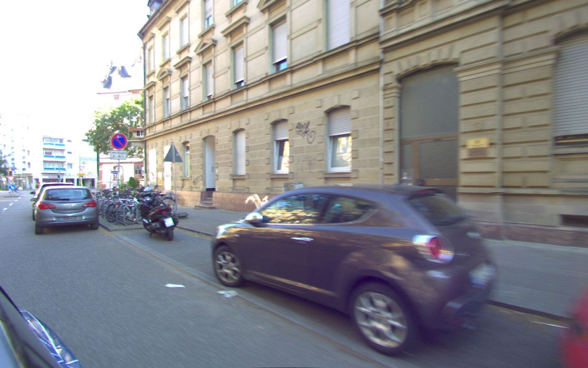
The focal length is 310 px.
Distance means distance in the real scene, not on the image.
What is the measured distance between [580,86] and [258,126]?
9.77 metres

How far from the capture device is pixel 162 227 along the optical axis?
7800 mm

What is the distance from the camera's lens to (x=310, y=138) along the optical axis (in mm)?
10589

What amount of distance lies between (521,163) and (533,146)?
1.23 ft

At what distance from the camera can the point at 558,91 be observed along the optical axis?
595cm

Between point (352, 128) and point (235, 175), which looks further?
point (235, 175)

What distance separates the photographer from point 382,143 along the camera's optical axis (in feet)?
27.4

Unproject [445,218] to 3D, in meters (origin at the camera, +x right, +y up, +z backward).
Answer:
(1.37, -0.31, -2.68)

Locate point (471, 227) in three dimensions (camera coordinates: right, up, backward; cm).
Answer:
(159, -38, -268)

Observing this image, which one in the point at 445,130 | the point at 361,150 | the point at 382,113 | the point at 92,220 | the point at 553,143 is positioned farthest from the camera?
the point at 92,220

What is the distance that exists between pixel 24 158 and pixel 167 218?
89.7m

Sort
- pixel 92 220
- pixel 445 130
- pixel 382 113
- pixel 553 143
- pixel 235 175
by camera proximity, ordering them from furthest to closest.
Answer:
pixel 235 175, pixel 92 220, pixel 382 113, pixel 445 130, pixel 553 143

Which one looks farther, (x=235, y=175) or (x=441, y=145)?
(x=235, y=175)

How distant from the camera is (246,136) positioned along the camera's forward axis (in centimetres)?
1338

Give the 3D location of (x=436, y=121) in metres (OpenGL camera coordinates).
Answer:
(3.62, 1.47, -7.51)

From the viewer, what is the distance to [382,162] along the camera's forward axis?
27.8 feet

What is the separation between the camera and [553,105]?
5863 mm

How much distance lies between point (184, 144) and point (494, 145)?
1624cm

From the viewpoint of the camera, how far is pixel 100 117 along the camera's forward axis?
38.2 meters

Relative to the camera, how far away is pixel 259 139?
12.7 m

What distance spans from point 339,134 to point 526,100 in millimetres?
4916

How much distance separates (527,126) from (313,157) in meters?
5.86

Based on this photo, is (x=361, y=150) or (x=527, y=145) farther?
(x=361, y=150)
